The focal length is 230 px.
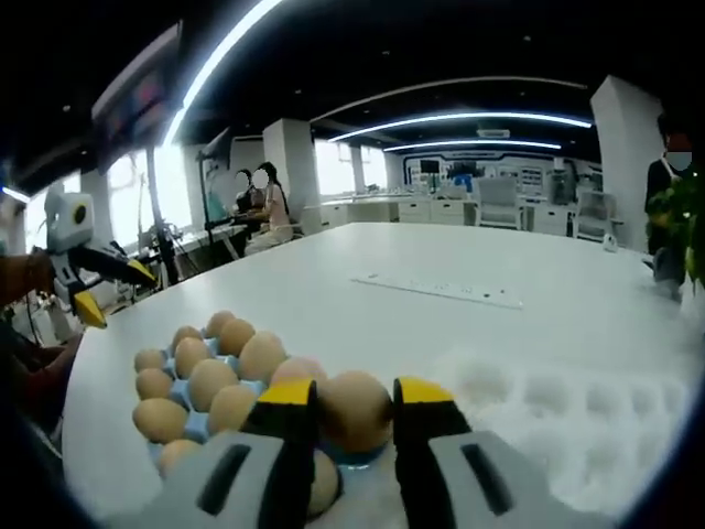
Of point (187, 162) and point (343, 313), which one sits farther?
point (187, 162)

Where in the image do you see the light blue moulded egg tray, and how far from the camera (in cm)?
(350, 456), 9.3 cm

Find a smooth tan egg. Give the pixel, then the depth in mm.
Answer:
(355, 409), 88 mm

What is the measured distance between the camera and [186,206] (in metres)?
3.357

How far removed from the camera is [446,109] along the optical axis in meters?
3.536

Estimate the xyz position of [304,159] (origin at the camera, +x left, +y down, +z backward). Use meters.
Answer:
(1.011, -2.230, -4.085)

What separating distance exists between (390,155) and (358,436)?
6.805 m

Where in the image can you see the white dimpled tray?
(551, 402)

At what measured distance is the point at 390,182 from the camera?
240.16 inches

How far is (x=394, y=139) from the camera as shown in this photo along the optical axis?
5.748 metres

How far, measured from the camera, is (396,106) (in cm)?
362.5

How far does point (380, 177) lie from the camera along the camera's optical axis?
20.076ft

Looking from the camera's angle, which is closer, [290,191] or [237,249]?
[237,249]

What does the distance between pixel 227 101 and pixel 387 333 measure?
13.335 ft

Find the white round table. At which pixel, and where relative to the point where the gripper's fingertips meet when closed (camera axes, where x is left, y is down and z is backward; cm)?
[419,320], offset (-6.6, 0.3, -14.4)

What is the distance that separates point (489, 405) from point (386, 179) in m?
6.682

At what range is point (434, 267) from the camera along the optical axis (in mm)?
434

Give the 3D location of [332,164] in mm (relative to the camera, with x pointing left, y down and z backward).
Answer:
(595, -2688, -5305)

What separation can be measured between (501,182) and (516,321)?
2.197 metres

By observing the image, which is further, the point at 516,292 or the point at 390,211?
the point at 390,211

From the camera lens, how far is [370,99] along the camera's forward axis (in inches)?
125.35
